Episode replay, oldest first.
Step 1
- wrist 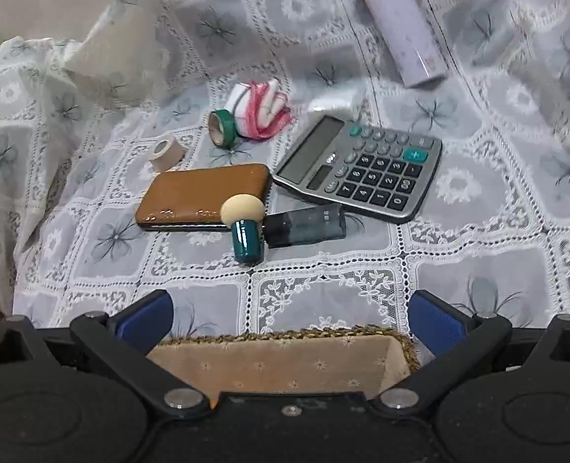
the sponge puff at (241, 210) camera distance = 318 millimeters.
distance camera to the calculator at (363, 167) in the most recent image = 351 millimeters.
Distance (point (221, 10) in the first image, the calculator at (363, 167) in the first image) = 315 millimeters.
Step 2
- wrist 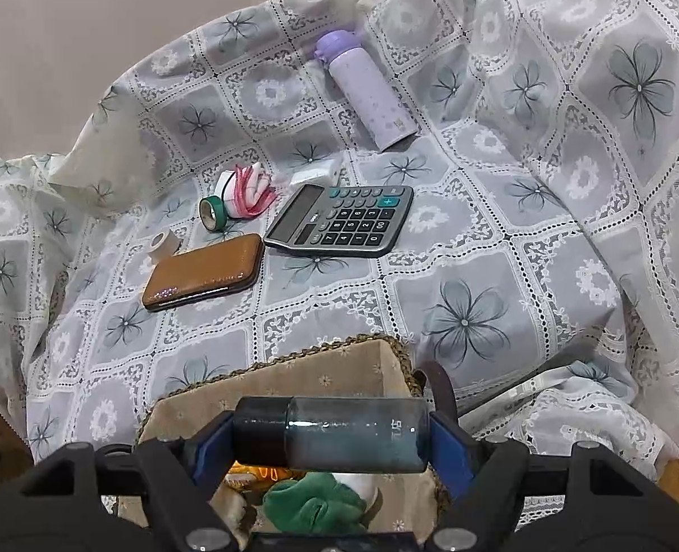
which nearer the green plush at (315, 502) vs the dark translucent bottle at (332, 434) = The dark translucent bottle.
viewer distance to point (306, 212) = 494 millimeters.
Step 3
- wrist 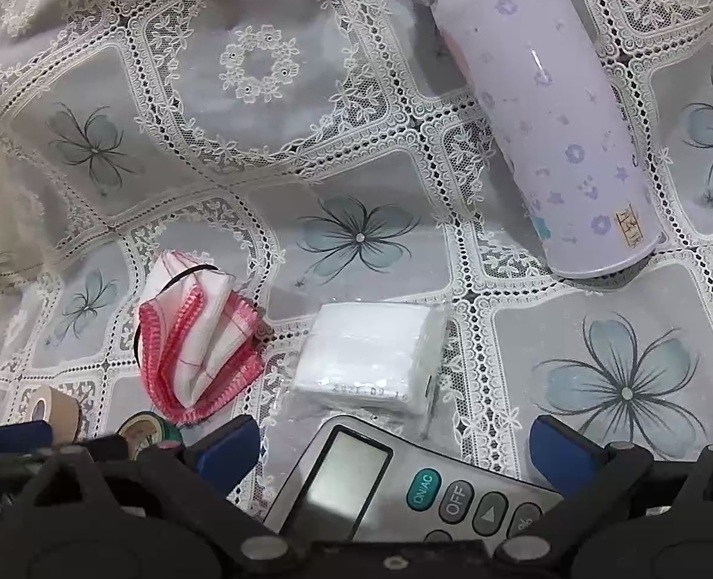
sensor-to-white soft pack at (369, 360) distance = 192 millimeters.
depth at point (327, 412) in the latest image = 211 millimeters.
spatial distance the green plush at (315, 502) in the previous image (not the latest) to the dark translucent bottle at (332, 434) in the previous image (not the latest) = 183 millimeters.
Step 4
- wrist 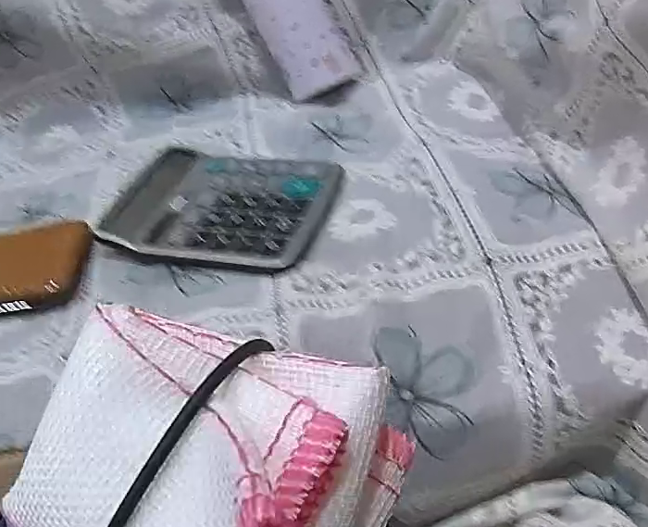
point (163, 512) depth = 106 millimeters.
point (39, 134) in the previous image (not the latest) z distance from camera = 236 millimeters.
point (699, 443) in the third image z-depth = 134 millimeters.
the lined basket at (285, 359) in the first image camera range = 269 millimeters.
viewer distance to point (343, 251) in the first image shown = 298 millimeters.
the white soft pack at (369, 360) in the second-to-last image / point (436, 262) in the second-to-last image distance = 80 millimeters.
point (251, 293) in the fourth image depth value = 406 millimeters.
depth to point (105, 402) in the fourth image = 119 millimeters.
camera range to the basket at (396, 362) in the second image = 312 millimeters.
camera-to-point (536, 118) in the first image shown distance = 333 millimeters.
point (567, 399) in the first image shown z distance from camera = 47 millimeters.
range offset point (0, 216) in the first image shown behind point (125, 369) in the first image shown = 351 millimeters.
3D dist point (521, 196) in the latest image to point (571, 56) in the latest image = 98 millimeters.
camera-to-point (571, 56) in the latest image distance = 414 millimeters.
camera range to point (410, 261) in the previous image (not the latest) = 254 millimeters.
